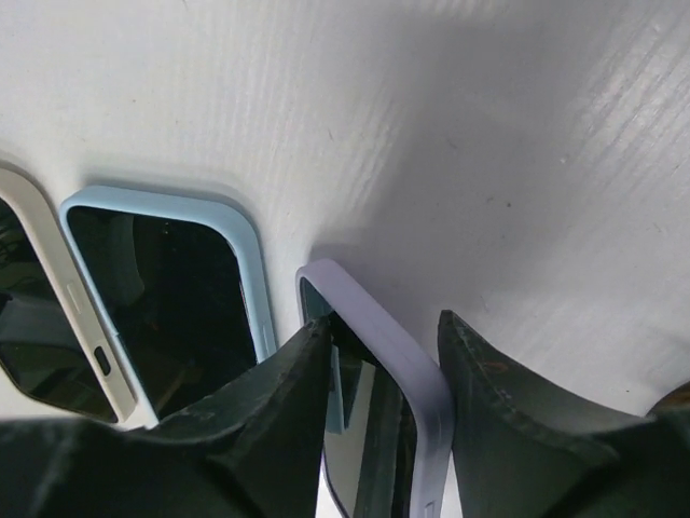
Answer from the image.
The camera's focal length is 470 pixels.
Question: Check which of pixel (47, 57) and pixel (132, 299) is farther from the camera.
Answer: pixel (132, 299)

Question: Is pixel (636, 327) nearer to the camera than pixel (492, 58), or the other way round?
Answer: pixel (492, 58)

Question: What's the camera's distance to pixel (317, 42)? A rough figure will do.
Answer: 0.12 meters

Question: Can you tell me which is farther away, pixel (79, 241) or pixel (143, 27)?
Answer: pixel (79, 241)

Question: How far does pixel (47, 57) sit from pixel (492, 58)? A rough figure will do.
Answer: 0.14 meters

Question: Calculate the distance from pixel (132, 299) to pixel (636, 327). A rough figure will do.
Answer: 0.19 meters

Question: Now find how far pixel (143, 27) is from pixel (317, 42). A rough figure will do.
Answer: 0.05 meters

